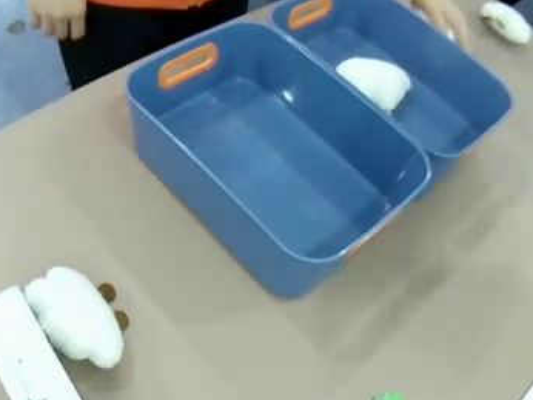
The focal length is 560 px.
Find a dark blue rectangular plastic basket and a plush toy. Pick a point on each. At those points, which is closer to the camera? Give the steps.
Dark blue rectangular plastic basket: pixel (282, 160), depth ~ 61.3 cm
Plush toy: pixel (80, 325), depth ~ 45.4 cm
Comparison: 45.4 < 61.3
Closer: plush toy
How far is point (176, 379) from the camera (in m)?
0.490
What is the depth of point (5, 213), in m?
0.549
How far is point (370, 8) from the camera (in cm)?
69.6
